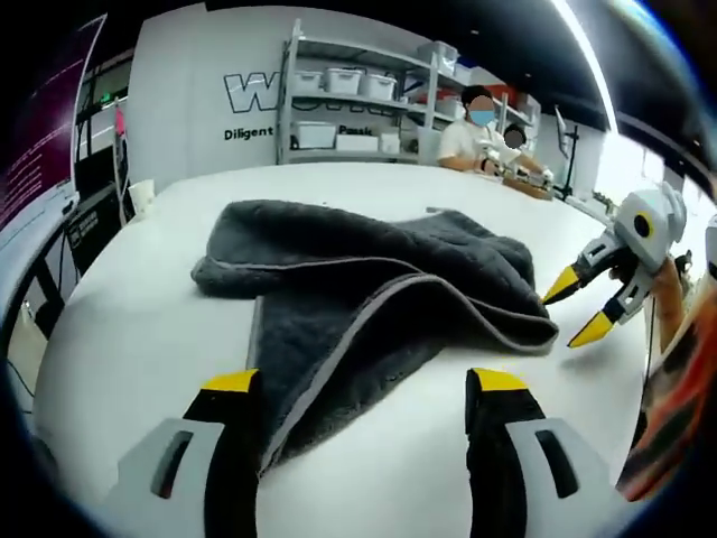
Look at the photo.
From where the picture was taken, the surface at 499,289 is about 183 mm away.
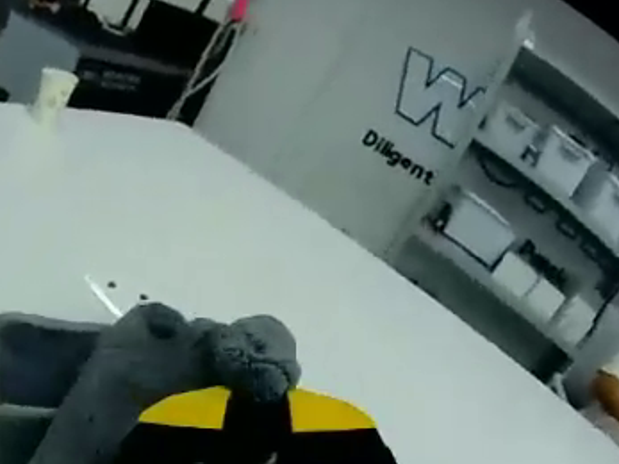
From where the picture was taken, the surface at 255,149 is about 2580 mm away.
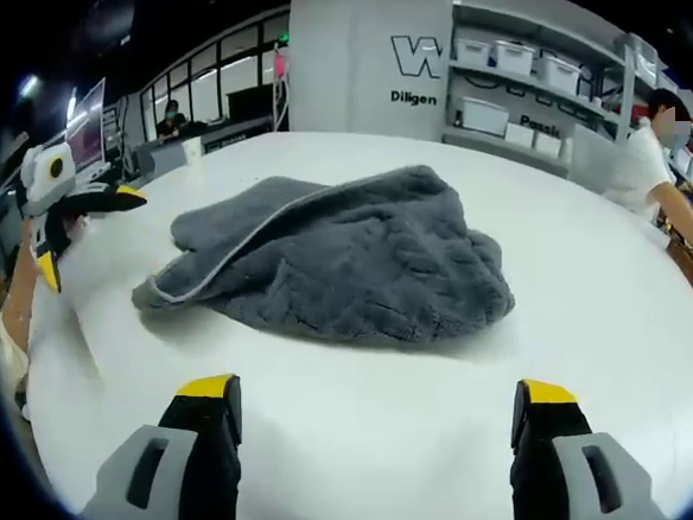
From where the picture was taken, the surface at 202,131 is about 2018 mm away.
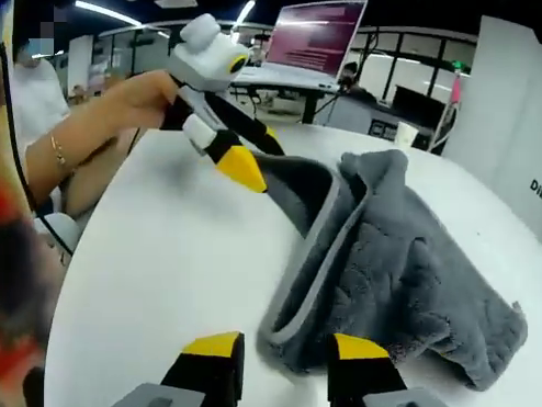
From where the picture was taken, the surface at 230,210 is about 246 mm away.
